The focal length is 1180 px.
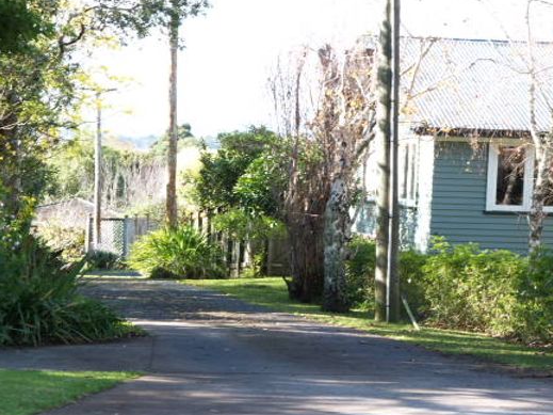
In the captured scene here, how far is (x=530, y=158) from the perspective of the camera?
27.5 metres

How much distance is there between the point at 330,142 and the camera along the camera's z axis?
75.7ft

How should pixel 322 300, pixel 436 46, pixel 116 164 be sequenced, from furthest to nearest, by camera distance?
pixel 116 164 > pixel 436 46 > pixel 322 300

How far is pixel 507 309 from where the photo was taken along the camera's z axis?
17.1m

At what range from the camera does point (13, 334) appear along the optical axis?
14.1 metres

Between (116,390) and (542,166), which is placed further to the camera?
(542,166)

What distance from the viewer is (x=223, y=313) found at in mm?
20303

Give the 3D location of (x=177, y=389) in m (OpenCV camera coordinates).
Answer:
(-0.84, 1.54, 9.98)

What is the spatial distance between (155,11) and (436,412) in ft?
51.2

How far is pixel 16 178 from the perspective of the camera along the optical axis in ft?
83.8

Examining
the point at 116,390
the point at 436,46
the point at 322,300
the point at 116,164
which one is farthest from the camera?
the point at 116,164

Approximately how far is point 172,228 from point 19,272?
19.1m

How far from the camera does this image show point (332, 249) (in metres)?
21.9

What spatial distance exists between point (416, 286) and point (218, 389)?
35.8 ft

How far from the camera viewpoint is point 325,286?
72.3ft

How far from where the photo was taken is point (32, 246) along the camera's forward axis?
1634 centimetres

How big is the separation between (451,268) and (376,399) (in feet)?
30.9

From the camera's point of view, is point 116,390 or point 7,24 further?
point 7,24

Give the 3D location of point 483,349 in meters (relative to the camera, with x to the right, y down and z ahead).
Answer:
(2.69, 1.85, 15.31)

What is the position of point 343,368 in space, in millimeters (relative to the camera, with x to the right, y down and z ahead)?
(716, 1715, 12535)

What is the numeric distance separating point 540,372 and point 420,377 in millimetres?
1628

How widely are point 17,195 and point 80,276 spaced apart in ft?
31.9
